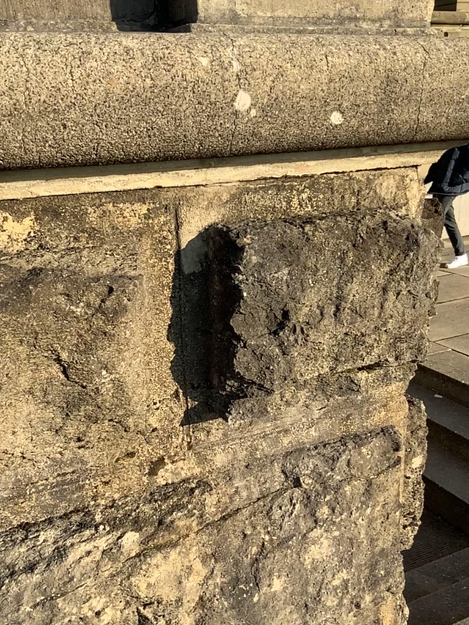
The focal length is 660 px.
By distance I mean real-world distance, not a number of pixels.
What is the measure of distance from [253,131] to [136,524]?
24.0 inches

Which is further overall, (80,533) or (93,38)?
(80,533)

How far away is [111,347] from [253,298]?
8.9 inches

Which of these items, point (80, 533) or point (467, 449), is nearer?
point (80, 533)

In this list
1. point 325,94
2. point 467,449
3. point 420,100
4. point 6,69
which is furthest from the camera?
point 467,449

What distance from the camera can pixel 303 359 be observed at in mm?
1030

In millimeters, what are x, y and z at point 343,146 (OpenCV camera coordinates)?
(162, -246, 991)

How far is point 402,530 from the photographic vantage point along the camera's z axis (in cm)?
143

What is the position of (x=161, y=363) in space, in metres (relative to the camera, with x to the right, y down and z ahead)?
(-0.11, 0.08, 1.02)

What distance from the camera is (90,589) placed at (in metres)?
0.96

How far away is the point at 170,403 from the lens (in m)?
1.05

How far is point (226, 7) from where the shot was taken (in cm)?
93

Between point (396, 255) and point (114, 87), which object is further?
point (396, 255)

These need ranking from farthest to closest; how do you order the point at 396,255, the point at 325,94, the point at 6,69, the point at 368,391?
the point at 368,391 > the point at 396,255 > the point at 325,94 > the point at 6,69

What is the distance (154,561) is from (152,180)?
58 cm

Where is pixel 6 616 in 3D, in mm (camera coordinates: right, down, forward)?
(-317, 423, 891)

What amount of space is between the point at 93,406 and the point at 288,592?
531mm

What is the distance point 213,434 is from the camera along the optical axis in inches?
43.6

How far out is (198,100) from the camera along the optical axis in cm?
79

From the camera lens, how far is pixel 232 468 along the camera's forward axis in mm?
1119

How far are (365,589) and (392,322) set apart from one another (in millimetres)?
545

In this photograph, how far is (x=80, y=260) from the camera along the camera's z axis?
2.78 feet

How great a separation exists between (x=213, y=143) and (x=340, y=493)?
693 millimetres
